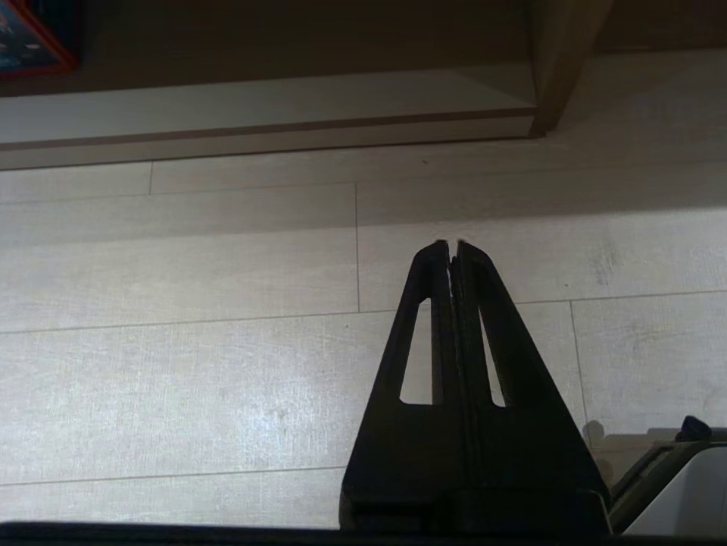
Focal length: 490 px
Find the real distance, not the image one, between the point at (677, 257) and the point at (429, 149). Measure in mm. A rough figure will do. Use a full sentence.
The distance from the point at (677, 257) to the point at (429, 149) is 379 mm.
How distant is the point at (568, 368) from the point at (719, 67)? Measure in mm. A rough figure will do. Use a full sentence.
In the real scene, the point at (719, 67) and the point at (568, 368) are separated by 526 mm, point to point.
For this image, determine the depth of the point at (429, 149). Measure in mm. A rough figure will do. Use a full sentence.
The estimated depth of the point at (429, 149) from the camera is 723 mm.
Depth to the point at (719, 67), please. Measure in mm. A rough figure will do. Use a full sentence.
The point at (719, 67) lies at roughly 702 mm from the camera.
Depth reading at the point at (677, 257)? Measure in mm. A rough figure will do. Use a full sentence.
The range from the camera to the point at (677, 257) is 638 mm.
